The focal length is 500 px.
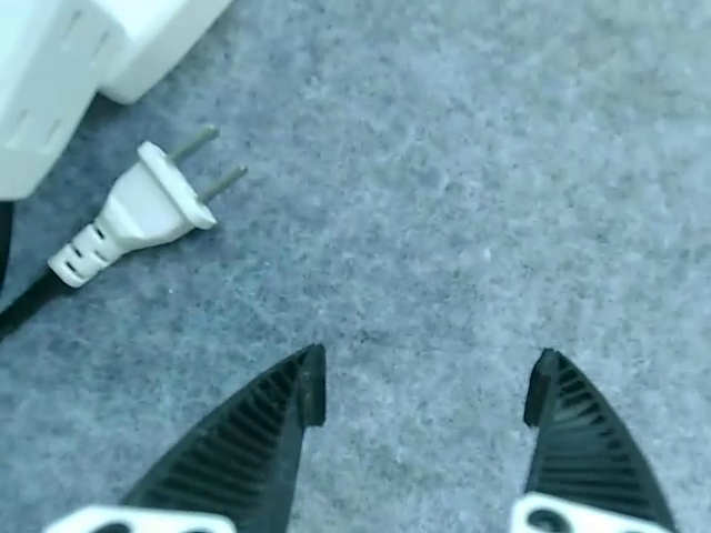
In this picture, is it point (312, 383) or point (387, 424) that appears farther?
point (387, 424)

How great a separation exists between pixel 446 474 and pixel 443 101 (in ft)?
0.337

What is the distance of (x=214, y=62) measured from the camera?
0.134 m

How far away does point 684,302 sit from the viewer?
14.4 centimetres

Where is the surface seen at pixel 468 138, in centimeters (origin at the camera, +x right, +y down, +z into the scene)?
(2.8, -3.6, 14.0)

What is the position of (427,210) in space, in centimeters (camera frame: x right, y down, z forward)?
(1.6, -1.6, 13.8)

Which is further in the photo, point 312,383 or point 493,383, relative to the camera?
point 493,383

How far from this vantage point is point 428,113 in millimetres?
139

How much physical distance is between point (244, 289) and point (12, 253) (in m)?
0.058

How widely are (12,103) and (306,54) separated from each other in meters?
0.072

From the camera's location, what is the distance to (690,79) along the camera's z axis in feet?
0.490

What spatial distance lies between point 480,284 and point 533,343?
0.88 inches

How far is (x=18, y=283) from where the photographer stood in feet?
0.415

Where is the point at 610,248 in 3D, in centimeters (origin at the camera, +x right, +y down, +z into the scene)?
(6.9, -0.5, 14.3)

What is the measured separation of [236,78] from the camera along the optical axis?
0.134 m

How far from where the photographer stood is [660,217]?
145 mm

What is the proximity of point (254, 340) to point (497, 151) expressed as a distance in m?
0.084

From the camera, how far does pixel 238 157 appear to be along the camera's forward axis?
0.438 feet

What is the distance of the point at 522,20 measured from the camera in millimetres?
144

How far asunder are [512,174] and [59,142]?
111 mm

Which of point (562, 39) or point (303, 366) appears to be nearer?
point (303, 366)
